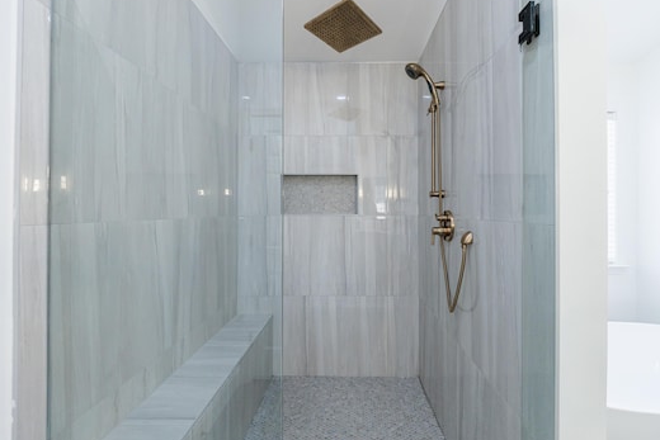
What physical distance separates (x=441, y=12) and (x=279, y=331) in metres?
1.97

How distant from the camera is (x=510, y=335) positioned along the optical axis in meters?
1.23

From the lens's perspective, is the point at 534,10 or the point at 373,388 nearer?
the point at 534,10

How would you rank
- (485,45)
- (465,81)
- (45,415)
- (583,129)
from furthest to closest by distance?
(465,81)
(485,45)
(45,415)
(583,129)

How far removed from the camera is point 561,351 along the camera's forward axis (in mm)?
933

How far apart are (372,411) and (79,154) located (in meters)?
2.18

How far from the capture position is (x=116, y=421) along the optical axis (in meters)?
1.26

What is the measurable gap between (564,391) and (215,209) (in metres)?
1.10

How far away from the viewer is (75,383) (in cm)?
116

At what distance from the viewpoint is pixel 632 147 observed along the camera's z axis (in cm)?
283

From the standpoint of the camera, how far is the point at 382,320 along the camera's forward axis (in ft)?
10.2

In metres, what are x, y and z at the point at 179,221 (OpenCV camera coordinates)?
(-0.49, 0.00, 1.30)

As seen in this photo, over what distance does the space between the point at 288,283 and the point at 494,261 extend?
200 centimetres

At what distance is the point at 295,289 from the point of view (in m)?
3.13

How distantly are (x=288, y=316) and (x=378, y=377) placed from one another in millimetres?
855

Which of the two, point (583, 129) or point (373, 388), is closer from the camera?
point (583, 129)

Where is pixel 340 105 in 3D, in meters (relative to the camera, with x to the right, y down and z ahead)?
(0.09, -0.91, 3.10)

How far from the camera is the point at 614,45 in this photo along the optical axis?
2.65 meters

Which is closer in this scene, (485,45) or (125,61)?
(125,61)

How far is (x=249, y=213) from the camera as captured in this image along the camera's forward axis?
1.27 m

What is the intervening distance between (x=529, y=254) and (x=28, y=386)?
1380 mm

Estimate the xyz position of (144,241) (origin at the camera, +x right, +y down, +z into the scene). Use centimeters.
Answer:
(-60, 7, 129)

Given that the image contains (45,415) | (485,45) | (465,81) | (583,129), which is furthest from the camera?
(465,81)
